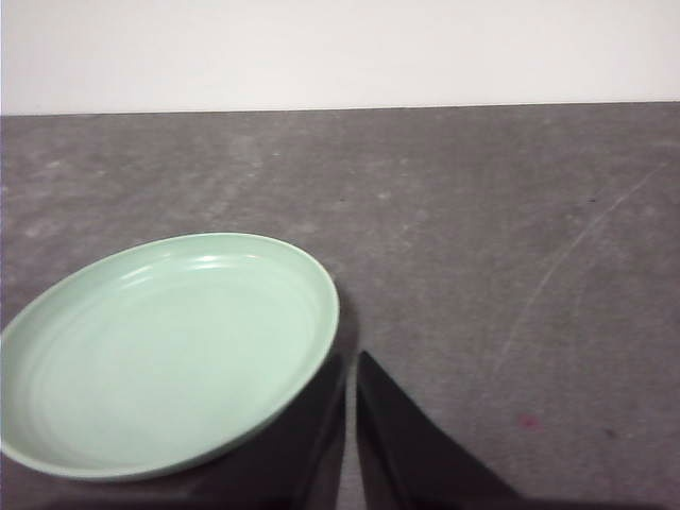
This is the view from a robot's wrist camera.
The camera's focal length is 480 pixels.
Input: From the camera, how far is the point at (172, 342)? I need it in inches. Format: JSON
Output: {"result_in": 11.9}
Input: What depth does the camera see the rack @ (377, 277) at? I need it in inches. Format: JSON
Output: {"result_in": null}
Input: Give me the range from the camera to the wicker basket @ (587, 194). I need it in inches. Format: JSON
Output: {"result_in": null}
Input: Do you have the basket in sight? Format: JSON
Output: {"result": false}
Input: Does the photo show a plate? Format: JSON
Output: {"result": true}
